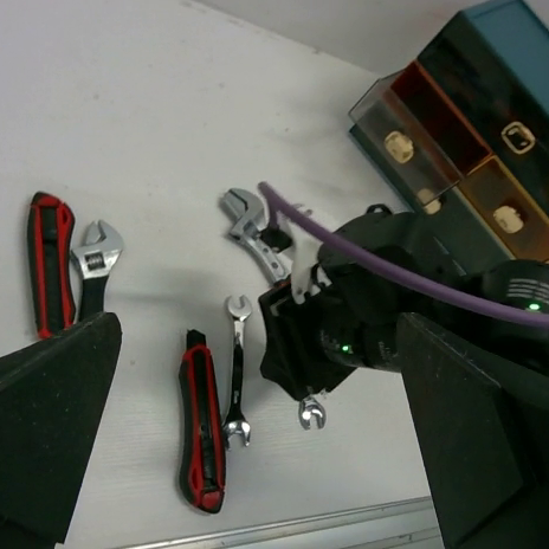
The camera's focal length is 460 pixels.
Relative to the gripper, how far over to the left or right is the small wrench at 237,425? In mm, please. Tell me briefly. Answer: Estimate: 30mm to the left.
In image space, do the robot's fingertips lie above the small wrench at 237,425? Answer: Yes.
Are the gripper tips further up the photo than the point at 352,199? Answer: No.
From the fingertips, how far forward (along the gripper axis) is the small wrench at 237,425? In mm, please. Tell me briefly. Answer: That'd be 81mm.
